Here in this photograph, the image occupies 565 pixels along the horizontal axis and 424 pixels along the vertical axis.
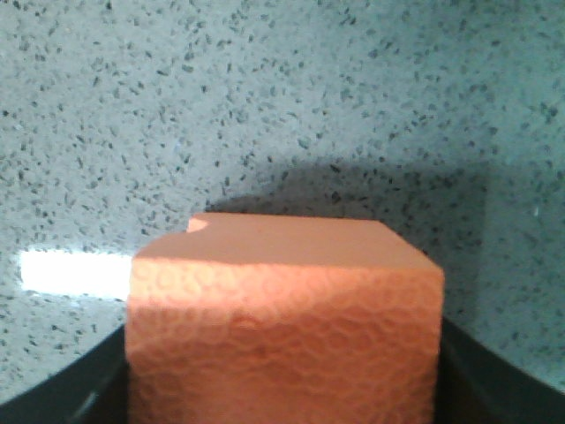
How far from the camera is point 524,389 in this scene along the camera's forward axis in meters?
0.07

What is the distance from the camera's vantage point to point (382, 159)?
14.1 centimetres

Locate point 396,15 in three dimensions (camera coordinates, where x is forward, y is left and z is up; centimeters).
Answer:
(13.7, -3.7, 5.8)

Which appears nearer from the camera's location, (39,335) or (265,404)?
(265,404)

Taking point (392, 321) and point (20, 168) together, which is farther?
point (20, 168)

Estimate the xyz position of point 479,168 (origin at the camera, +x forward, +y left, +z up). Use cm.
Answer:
(14.0, -6.4, 1.1)

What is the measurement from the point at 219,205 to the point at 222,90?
3.8 centimetres

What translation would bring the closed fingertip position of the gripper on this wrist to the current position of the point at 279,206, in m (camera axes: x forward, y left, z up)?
(0.028, 0.003, 0.030)

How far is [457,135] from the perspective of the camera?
0.14 m

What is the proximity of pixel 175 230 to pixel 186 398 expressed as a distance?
8.5 centimetres

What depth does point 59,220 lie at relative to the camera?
0.15m

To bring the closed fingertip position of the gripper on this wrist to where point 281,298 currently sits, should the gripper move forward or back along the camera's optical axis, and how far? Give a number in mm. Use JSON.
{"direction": "back", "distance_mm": 34}

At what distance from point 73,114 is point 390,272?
4.58 inches

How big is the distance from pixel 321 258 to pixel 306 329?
0.01 meters

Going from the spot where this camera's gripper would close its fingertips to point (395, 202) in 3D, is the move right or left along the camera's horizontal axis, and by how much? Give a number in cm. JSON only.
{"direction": "right", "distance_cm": 3.5}

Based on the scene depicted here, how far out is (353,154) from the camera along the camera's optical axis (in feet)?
0.46

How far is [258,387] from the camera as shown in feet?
0.27

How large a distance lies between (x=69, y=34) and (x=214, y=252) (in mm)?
100

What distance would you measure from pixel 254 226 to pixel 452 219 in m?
0.07

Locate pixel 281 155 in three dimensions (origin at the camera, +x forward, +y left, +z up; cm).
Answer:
(14.3, -0.1, 1.5)

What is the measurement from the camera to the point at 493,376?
0.240ft

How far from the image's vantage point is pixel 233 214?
0.445 ft

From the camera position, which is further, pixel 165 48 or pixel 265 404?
pixel 165 48

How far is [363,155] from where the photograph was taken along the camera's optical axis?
0.464 ft

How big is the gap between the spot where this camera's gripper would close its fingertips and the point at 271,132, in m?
0.06
